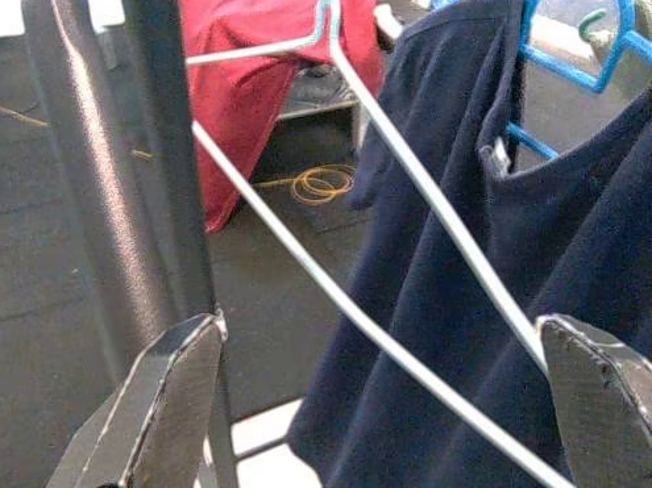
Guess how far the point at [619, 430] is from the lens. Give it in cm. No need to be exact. Approx. 8 centimeters.
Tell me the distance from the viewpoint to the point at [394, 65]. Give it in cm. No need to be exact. Approx. 43 centimeters.
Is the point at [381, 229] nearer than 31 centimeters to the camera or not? No.
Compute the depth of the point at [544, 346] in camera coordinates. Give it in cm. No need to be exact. Approx. 11 centimeters.
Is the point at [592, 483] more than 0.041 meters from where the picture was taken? Yes.
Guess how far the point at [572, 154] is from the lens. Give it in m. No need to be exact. Approx. 0.29 meters.
